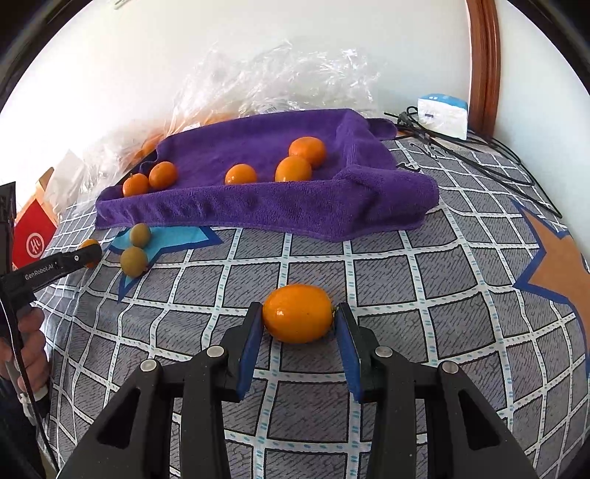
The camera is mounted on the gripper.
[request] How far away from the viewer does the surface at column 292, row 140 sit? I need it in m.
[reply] 0.288 m
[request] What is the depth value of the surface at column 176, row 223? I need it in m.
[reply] 0.199 m
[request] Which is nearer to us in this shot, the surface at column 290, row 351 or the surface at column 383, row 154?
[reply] the surface at column 290, row 351
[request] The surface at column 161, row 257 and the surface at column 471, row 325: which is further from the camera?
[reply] the surface at column 161, row 257
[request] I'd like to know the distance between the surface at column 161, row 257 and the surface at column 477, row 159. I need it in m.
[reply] 0.408 m
